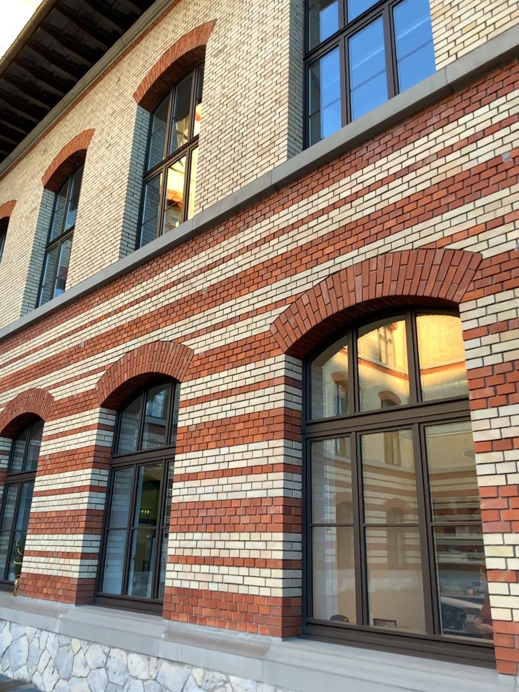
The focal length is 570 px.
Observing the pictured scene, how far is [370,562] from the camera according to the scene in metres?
4.44

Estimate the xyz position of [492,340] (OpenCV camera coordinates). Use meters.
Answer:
(1.55, 0.01, 3.81)

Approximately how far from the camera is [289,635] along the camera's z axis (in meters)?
4.43

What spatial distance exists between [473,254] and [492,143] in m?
0.87

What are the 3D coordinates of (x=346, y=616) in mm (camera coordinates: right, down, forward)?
(665, 2110, 4355)

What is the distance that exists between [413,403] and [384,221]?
5.04 feet

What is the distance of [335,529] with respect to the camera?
15.3 ft

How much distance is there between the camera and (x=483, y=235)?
4098 millimetres

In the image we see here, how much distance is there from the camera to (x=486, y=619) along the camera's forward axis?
3.46 meters

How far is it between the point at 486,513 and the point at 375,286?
1.96 metres

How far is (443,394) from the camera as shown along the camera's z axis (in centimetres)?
428

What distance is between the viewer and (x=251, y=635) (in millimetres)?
4535

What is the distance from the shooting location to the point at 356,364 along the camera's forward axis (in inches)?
194

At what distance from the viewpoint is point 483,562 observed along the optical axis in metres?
3.52

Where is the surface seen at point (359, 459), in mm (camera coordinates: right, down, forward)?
(834, 997, 4727)
